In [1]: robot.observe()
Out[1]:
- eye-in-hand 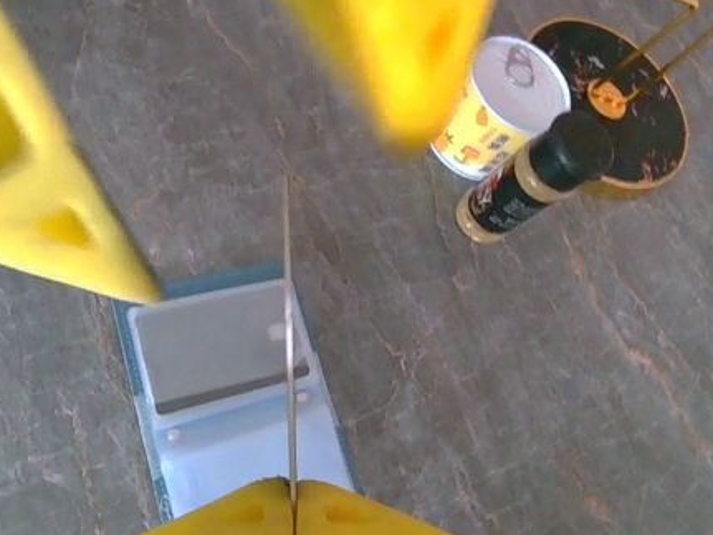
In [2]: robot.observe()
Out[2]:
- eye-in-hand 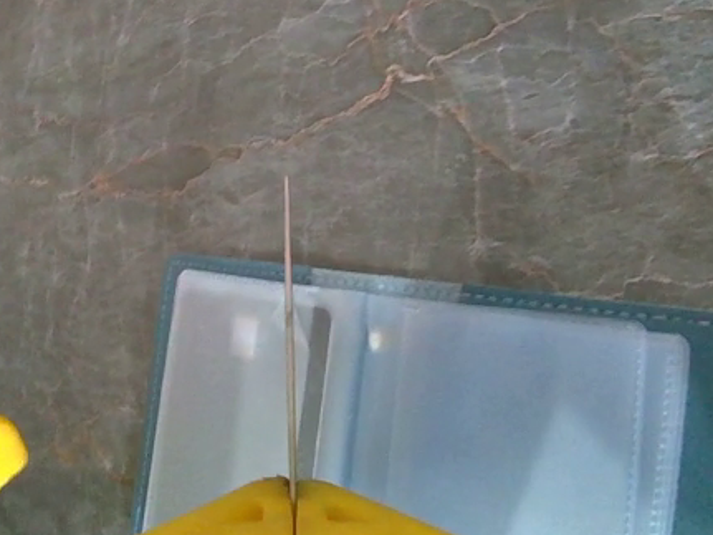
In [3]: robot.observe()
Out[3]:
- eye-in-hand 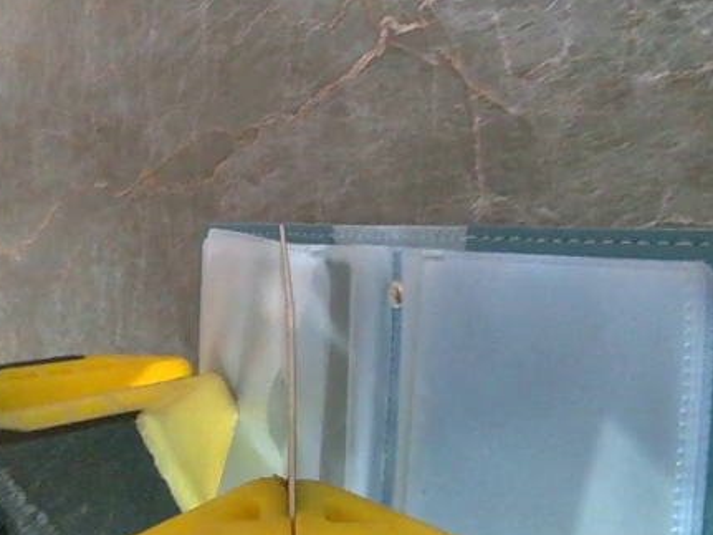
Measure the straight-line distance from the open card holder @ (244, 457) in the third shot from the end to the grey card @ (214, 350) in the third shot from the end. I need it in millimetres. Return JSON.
{"estimate_mm": 58}

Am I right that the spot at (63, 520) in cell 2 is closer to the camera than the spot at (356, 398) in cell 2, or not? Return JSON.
{"estimate": false}

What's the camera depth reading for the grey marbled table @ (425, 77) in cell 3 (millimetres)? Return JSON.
{"estimate_mm": 153}

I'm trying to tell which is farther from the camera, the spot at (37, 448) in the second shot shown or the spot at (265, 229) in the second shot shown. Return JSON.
{"estimate": "spot at (37, 448) in the second shot shown"}

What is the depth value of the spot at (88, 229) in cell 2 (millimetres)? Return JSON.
{"estimate_mm": 237}

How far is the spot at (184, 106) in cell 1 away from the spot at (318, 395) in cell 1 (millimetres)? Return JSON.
{"estimate_mm": 197}

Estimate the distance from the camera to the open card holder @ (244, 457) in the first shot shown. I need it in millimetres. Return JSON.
{"estimate_mm": 328}

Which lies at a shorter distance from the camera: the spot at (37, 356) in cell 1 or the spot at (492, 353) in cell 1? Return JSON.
{"estimate": "spot at (37, 356) in cell 1"}

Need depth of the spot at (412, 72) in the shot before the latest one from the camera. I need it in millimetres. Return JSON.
{"estimate_mm": 172}

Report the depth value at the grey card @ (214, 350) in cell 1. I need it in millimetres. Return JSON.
{"estimate_mm": 339}

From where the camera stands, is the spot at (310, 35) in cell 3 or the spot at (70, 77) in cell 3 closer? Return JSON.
{"estimate": "spot at (310, 35) in cell 3"}

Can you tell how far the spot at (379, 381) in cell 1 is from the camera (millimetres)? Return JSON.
{"estimate_mm": 383}

